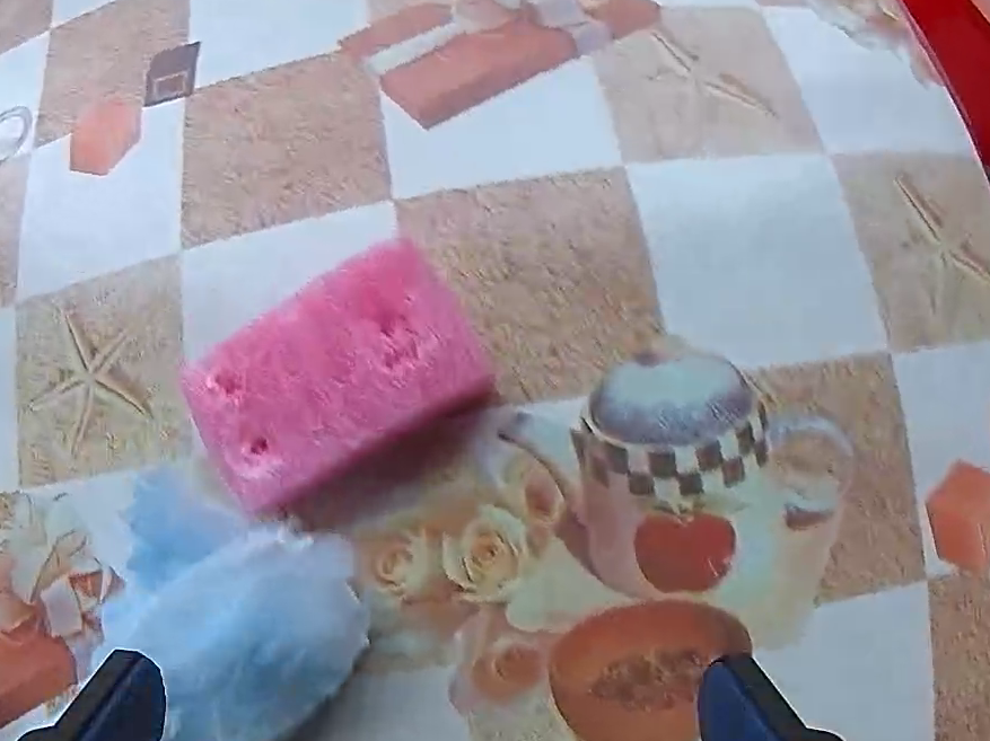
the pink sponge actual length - 0.074 m.
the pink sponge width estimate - 0.045 m.
